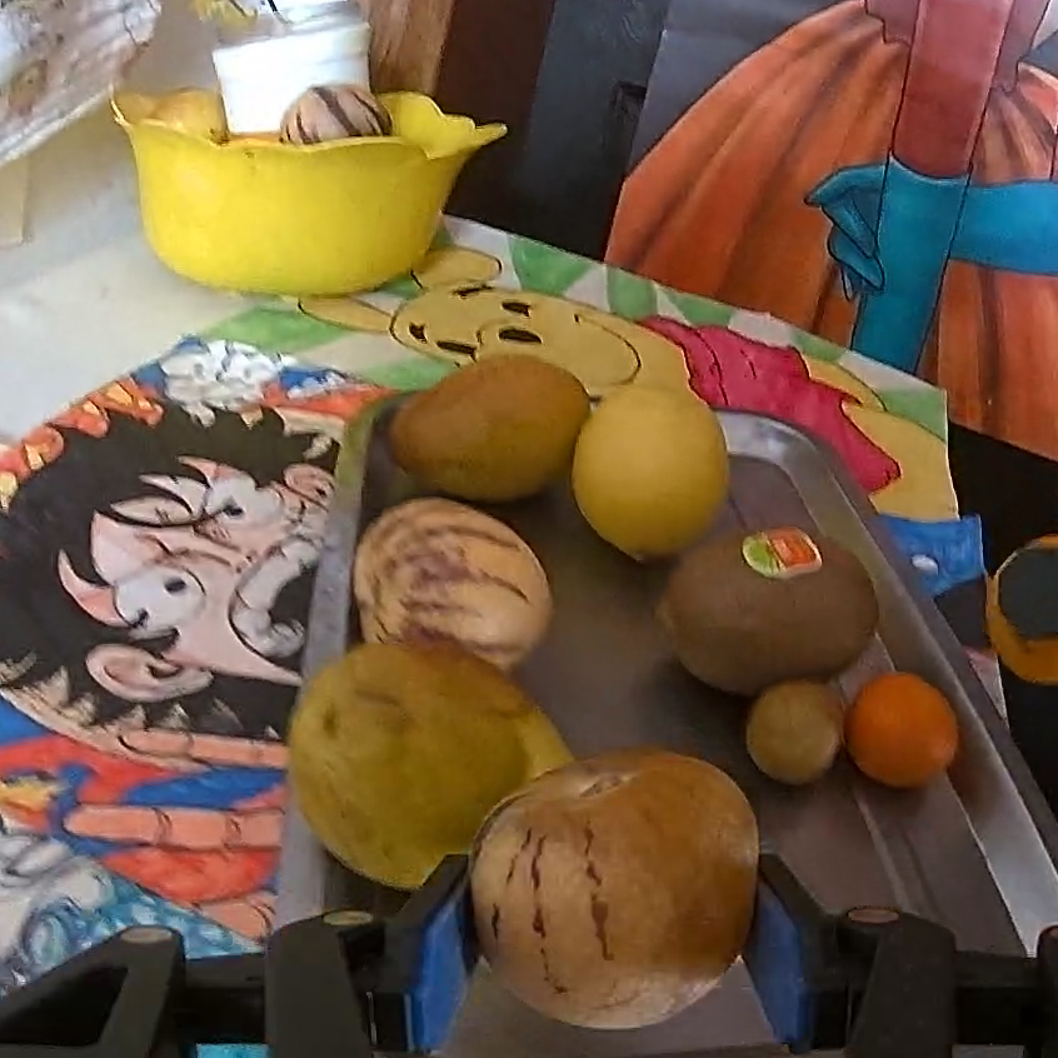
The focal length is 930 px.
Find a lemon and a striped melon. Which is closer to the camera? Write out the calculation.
Lemon: pixel (650, 469), depth: about 30.2 cm
Striped melon: pixel (453, 587), depth: about 22.9 cm
Comparison: 22.9 < 30.2
Closer to the camera: striped melon
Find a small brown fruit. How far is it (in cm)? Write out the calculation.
Position in the image: (797, 733)
Endpoints: (794, 682), (794, 785)
Apparent size = 785 - 682 = 103 px
Actual size: about 2.8 cm
Distance from the camera = focal length * actual size / apparent size = 930 * 2.8 / 103 = 25.3 cm
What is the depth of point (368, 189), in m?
0.399
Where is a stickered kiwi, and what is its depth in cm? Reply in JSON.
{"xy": [770, 609], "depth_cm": 25.2}
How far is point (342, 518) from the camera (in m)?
0.297
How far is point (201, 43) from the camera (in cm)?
43.9
